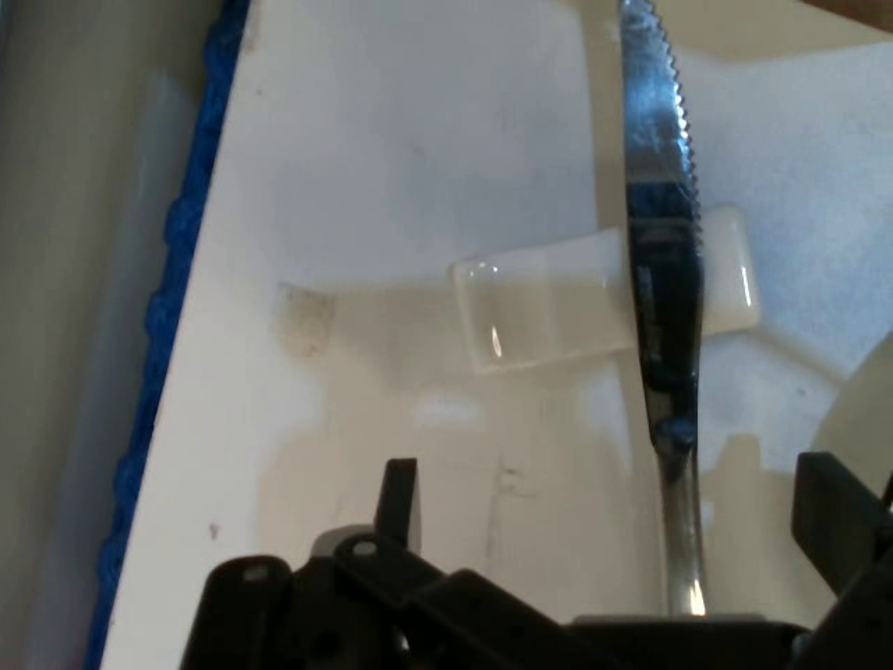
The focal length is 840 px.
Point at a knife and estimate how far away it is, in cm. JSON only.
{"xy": [662, 187], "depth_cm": 20.3}
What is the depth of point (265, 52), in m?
0.246
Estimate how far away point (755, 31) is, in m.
0.219
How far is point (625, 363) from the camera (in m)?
0.228
